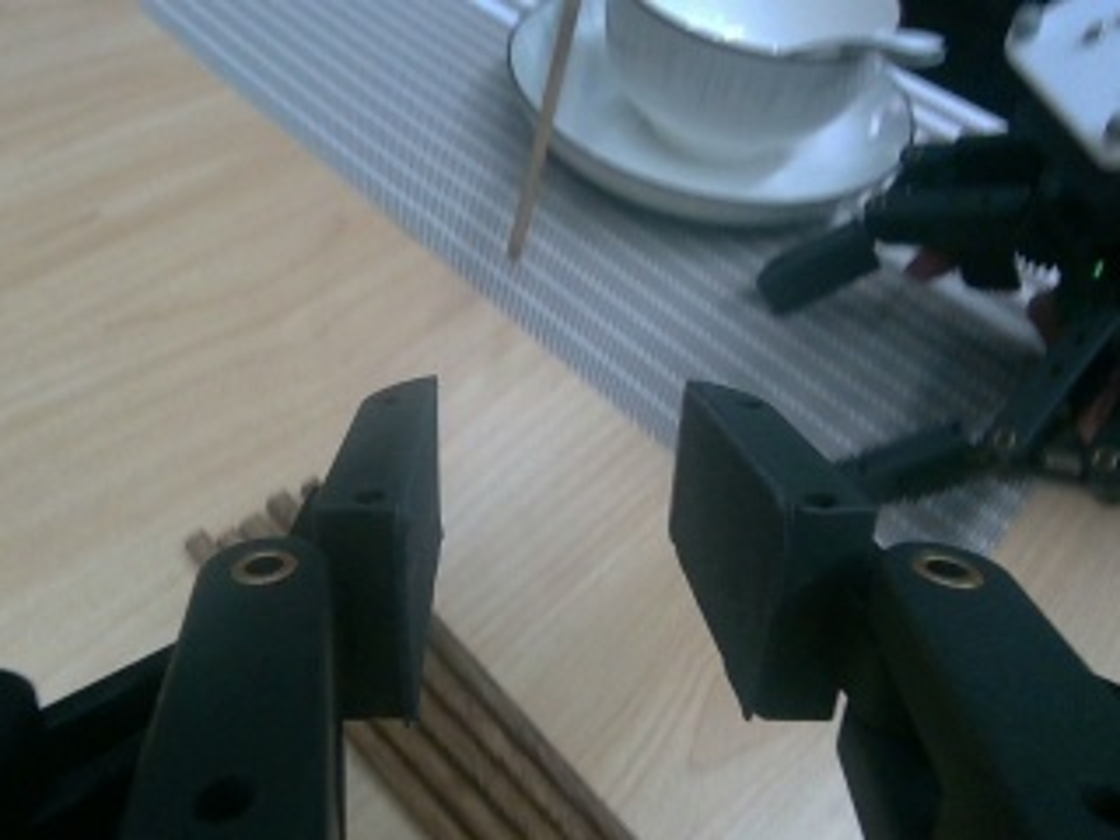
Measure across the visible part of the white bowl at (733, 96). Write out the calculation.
Actual span ≈ 9.1 cm
Edges: (621, 80), (869, 80)
Apparent span = 869 - 621 = 248 px
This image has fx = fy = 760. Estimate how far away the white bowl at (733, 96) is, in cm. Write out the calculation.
Depth = focal length * actual span / apparent span = 760 * 9.1 / 248 = 27.9 cm
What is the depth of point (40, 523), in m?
0.215
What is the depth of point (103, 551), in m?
0.212
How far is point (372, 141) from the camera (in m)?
0.333
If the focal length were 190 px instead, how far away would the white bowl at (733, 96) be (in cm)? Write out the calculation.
Depth = focal length * actual span / apparent span = 190 * 9.1 / 248 = 7.0 cm
